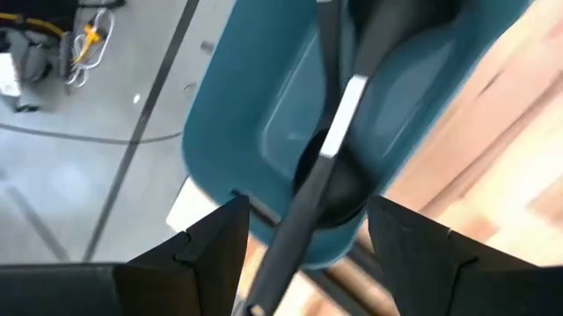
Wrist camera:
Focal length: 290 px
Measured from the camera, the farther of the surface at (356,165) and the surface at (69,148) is the surface at (69,148).
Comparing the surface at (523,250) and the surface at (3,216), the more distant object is the surface at (3,216).
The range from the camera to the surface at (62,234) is 2171 millimetres.
